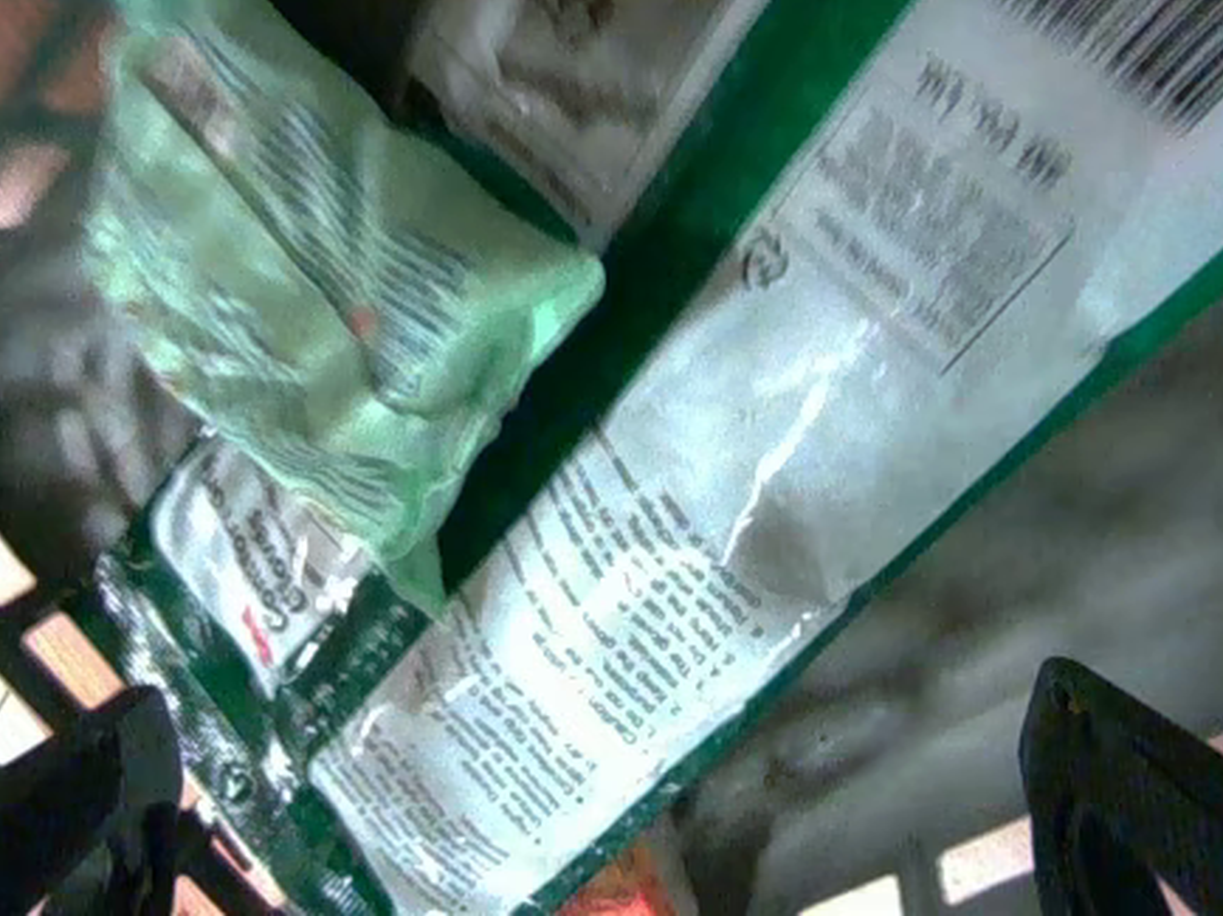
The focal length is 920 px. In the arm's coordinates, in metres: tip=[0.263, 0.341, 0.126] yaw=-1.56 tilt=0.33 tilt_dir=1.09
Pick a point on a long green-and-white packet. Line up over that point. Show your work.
Long green-and-white packet: pixel (804, 407)
Spot straight below the gripper: (682, 506)
Gap right in the image ≈ 0.018 m
Gap up in the image ≈ 0.020 m
Image right, in the arm's axes = (cos(yaw), sin(yaw)) = (cos(-1.56), sin(-1.56)) = (0.011, -1.000)
Image up, in the arm's axes = (-sin(yaw), cos(yaw)) = (1.000, 0.011)
Move = gap right × image right + gap up × image up = 0.018 × (0.011, -1.000) + 0.020 × (1.000, 0.011) = (0.020, -0.018) m
New position = tip + move = (0.263, 0.341) + (0.020, -0.018) = (0.283, 0.323) m
Distance to move = √(0.020² + (-0.018)²) = 0.027 m
Lined up already (within 0.02 m)? 0.027 ≥ 0.02, so no
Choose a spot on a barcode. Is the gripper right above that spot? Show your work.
Barcode: pixel (1199, 4)
Spot straight below the gripper: (682, 506)
Gap right in the image ≈ 0.060 m
Gap up in the image ≈ 0.076 m
Image right, in the arm's axes = (cos(yaw), sin(yaw)) = (cos(-1.56), sin(-1.56)) = (0.011, -1.000)
Image up, in the arm's axes = (-sin(yaw), cos(yaw)) = (1.000, 0.011)
Move = gap right × image right + gap up × image up = 0.060 × (0.011, -1.000) + 0.076 × (1.000, 0.011) = (0.077, -0.059) m
New position = tip + move = (0.263, 0.341) + (0.077, -0.059) = (0.340, 0.282) m
Distance to move = √(0.077² + (-0.059)²) = 0.097 m
Lined up (within 0.02 m)? 0.097 ≥ 0.02, so no
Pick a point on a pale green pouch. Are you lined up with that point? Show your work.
Pale green pouch: pixel (311, 269)
Spot straight below the gripper: (682, 506)
Gap right in the image ≈ -0.074 m
Gap up in the image ≈ 0.035 m
Image right, in the arm's axes = (cos(yaw), sin(yaw)) = (cos(-1.56), sin(-1.56)) = (0.011, -1.000)
Image up, in the arm's axes = (-sin(yaw), cos(yaw)) = (1.000, 0.011)
Move = gap right × image right + gap up × image up = -0.074 × (0.011, -1.000) + 0.035 × (1.000, 0.011) = (0.034, 0.074) m
New position = tip + move = (0.263, 0.341) + (0.034, 0.074) = (0.297, 0.415) m
Distance to move = √(0.034² + 0.074²) = 0.081 m
Lined up (within 0.02 m)? 0.081 ≥ 0.02, so no
